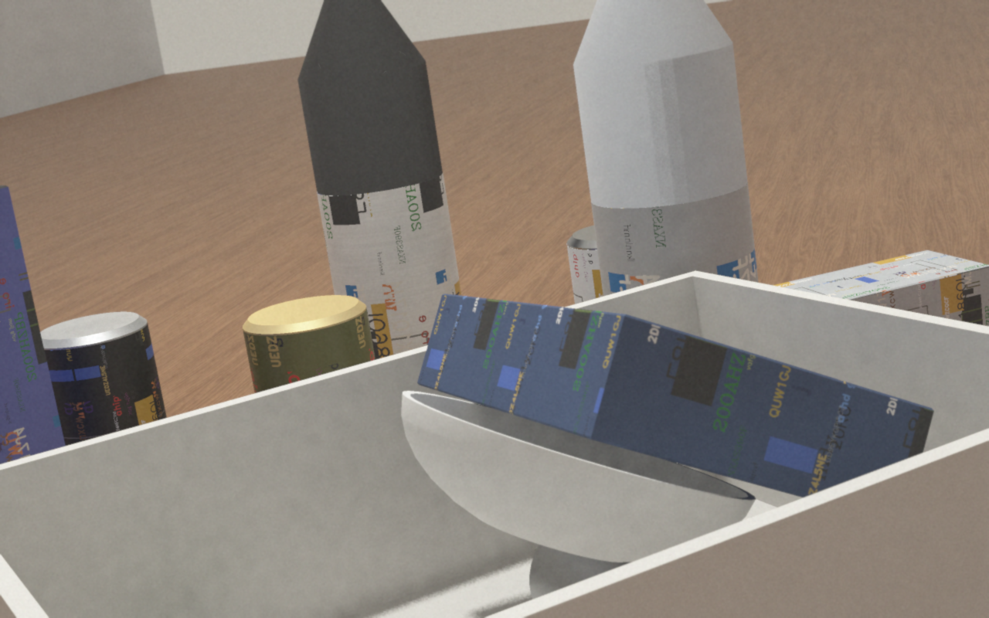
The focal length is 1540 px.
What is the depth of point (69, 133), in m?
3.735
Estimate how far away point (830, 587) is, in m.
0.490
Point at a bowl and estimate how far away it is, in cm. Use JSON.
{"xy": [563, 483], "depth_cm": 51.2}
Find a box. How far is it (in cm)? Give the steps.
Pixel: (668, 394)
Opposite edges: (658, 457), (693, 334)
Size in pixels = sqrt((693 - 658)^2 + (457 - 334)^2) = 128 px
True size ≈ 4.3 cm
Distance from the camera = focal length * true size / size in pixels = 1540 * 4.3 / 128 = 51.7 cm
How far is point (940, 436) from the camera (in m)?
0.673
